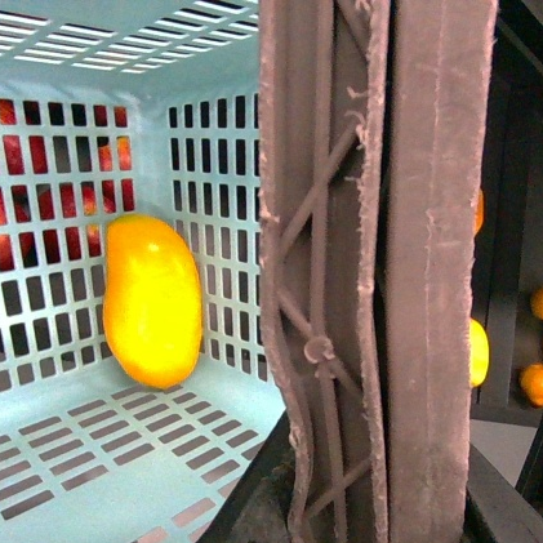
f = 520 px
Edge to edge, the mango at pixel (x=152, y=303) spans 6.2 cm.
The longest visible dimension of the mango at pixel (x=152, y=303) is 11.3 cm.
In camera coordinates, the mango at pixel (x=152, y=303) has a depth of 32.2 cm.
